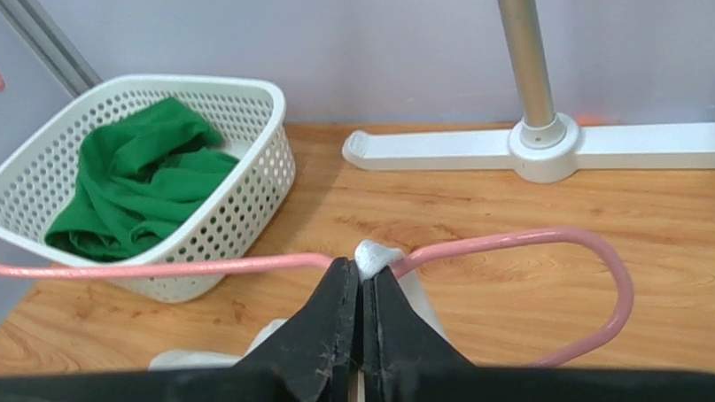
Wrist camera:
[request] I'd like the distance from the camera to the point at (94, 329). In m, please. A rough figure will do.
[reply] Somewhere near 0.54 m.
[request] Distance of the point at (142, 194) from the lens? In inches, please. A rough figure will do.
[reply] 22 in or so.
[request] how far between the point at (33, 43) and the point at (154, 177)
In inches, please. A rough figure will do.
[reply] Approximately 11 in.
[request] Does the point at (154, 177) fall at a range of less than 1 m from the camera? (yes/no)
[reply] yes
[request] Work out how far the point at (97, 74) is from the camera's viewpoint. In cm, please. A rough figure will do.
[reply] The camera is 74 cm from the point at (97, 74).
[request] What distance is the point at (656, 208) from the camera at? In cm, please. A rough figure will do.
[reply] Roughly 41 cm from the viewpoint.
